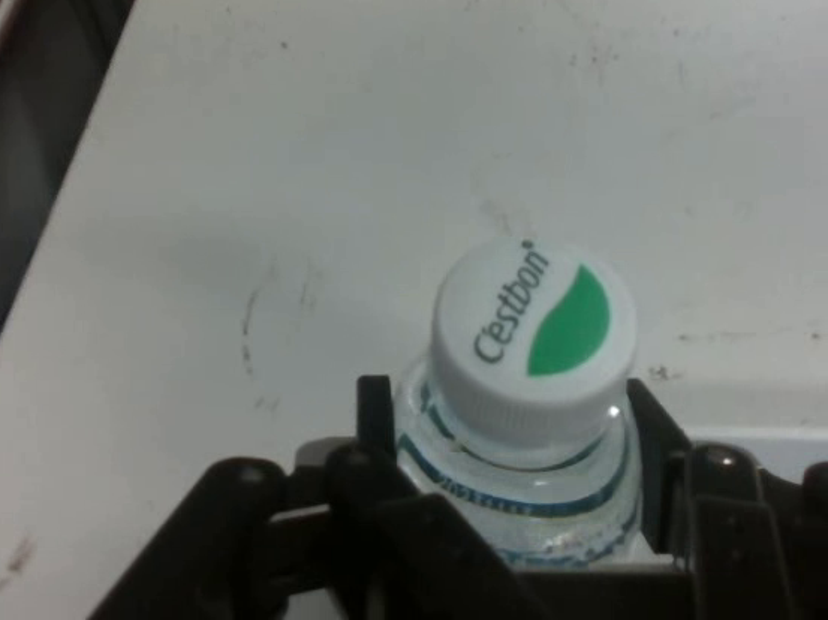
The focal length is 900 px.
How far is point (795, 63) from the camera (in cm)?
43.5
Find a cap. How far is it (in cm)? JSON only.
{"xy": [533, 324], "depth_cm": 14.6}
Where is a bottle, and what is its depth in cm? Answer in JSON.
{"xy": [517, 426], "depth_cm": 14.3}
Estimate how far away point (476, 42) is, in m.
0.463
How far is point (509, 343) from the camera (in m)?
0.144
